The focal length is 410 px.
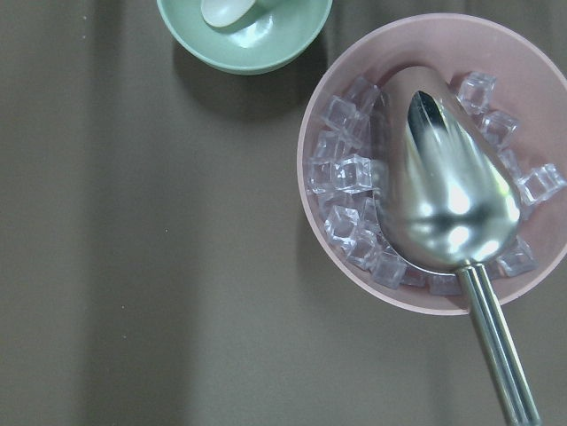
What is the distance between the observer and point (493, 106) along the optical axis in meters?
0.315

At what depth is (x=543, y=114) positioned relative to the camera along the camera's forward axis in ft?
0.964

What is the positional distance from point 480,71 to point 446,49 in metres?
0.033

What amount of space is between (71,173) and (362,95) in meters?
0.256

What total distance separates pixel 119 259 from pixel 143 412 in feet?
0.437

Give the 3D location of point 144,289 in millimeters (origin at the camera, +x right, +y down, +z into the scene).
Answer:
(-122, 68, 357)

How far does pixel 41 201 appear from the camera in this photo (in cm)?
35.6

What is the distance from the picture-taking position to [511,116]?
0.310 meters

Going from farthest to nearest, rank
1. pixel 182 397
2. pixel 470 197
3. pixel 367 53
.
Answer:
pixel 182 397 > pixel 367 53 > pixel 470 197

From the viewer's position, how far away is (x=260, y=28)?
360mm

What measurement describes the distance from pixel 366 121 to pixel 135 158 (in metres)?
0.201

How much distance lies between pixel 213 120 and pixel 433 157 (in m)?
0.192

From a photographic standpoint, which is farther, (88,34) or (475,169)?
(88,34)

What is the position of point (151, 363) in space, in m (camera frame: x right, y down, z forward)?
(-0.116, 0.131, 0.355)

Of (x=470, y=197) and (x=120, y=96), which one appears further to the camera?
(x=120, y=96)

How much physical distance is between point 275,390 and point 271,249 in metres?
0.122

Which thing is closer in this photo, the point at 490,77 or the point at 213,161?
the point at 490,77

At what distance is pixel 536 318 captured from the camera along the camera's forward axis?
1.205 ft

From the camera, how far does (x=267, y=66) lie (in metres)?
0.308

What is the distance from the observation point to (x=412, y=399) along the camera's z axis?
0.362 metres

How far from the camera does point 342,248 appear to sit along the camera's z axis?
0.293m

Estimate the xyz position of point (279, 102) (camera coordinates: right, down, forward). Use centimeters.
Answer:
(-0.5, -9.8, 36.7)

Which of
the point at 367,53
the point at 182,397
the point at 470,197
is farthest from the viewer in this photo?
the point at 182,397
